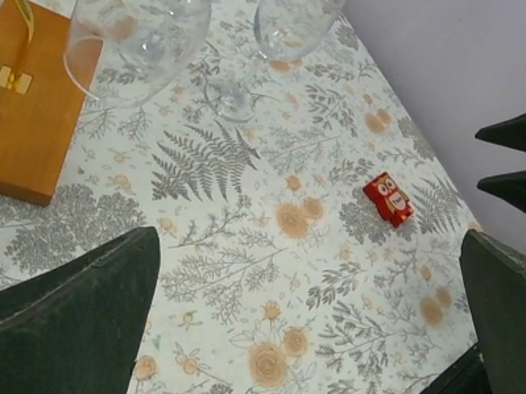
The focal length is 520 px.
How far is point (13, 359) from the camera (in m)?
0.077
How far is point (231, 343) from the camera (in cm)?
47.0
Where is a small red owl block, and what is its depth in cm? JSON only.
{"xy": [392, 200], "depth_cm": 70.1}
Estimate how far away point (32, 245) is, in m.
0.411
